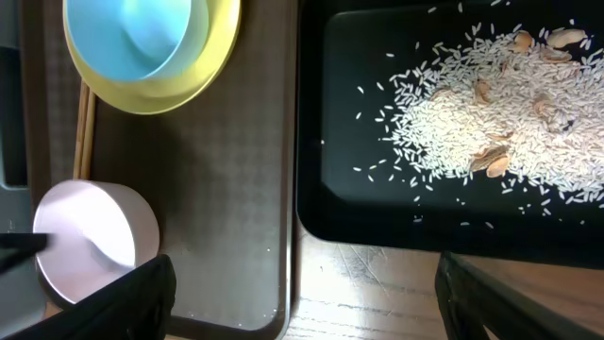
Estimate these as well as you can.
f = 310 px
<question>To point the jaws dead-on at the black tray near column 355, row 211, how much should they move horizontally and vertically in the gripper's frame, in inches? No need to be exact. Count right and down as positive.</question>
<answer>(2, 3)</answer>
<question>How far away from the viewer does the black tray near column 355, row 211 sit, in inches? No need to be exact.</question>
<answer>10</answer>
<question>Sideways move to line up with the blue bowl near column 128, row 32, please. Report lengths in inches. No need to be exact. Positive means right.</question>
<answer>-7</answer>
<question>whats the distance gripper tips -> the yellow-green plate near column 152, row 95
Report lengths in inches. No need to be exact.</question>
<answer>10</answer>
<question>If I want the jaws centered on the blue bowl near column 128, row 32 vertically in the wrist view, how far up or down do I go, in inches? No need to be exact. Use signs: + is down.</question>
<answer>-3</answer>
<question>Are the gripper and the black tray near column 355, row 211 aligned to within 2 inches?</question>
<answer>No.</answer>
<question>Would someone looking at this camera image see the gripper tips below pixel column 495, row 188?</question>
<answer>Yes.</answer>
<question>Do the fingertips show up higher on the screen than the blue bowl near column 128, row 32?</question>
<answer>No.</answer>
